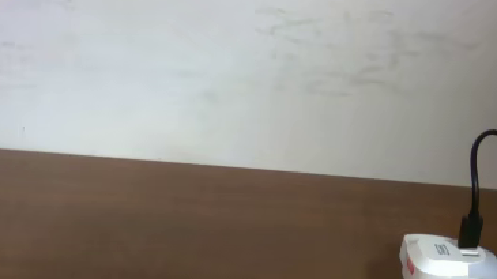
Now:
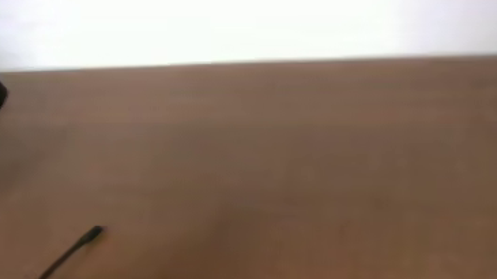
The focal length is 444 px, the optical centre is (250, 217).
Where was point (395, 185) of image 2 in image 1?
[267, 272]
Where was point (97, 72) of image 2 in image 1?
out of view
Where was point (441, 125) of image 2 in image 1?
[308, 227]
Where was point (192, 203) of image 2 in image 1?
[70, 277]
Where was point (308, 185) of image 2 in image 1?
[188, 268]
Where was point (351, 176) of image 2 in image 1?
[229, 262]
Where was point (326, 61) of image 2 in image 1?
[213, 168]
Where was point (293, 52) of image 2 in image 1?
[185, 156]
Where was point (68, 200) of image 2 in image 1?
out of view
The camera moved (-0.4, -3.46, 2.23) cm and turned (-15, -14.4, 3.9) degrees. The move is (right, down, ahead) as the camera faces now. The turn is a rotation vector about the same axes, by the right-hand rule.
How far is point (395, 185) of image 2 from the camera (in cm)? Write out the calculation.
Same point in image 1: (267, 272)
Lens distortion: small
Without the rotation = (267, 272) rotated by (15, 14.4, -3.9) degrees = (383, 149)
Parallax in y = 149 − 185 = -36 px
Pixels from centre = 149 − 217 = -68 px
Depth = (focal length × move down − pixels from centre × move ahead) / parallax = (444 × (-3.46) − (-68) × 2.23) / (-36) = (-1536.24 − (-151.64)) / (-36) = -1384.6 / (-36) = 38.5 cm
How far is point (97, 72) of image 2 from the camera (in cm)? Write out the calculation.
Same point in image 1: out of view, so can't triangulate
Depth by eye ≈ 64.6 cm
